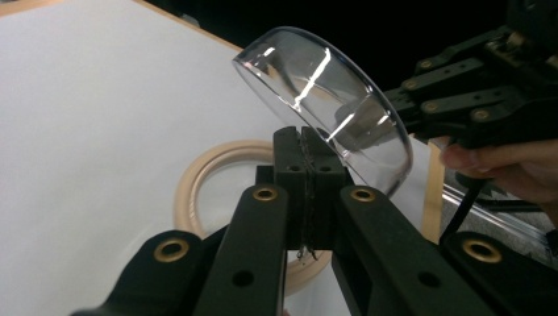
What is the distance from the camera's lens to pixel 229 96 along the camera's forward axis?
1.075 feet

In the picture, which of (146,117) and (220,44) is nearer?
(146,117)

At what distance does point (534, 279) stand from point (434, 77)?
0.143m

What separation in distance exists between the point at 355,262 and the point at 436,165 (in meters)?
0.316

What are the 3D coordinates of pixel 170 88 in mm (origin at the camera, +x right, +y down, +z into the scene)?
(-120, -77, 314)

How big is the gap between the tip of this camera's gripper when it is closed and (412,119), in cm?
8.9

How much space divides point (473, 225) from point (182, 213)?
51.87 inches

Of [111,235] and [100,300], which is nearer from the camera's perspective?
[100,300]

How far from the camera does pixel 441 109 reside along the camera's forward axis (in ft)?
0.489

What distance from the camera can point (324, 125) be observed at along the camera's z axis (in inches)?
4.08

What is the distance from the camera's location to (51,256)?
0.605 ft

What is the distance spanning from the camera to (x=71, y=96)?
0.275 m

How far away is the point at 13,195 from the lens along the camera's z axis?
203 millimetres

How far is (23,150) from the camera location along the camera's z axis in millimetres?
227

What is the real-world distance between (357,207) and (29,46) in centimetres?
39.5

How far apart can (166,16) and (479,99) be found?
41.5 cm

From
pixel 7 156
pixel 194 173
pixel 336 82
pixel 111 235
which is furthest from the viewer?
pixel 7 156

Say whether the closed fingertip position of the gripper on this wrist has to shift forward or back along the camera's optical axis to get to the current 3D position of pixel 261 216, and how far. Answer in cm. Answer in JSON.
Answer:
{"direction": "back", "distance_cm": 3.9}

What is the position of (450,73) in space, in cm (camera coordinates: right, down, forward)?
(10.0, -5.0, 16.6)

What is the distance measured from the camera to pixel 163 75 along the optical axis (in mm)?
325

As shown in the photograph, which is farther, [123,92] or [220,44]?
[220,44]

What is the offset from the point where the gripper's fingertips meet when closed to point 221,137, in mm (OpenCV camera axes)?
(-62, -16, 177)

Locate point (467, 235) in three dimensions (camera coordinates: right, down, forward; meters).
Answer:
(0.041, 0.017, 0.062)

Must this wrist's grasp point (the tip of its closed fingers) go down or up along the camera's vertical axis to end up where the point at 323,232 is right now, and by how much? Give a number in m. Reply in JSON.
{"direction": "down", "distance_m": 0.027}

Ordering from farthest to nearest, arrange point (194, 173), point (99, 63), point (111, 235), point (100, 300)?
point (99, 63)
point (111, 235)
point (100, 300)
point (194, 173)

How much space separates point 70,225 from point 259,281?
0.681ft

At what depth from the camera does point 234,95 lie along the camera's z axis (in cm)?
33.1
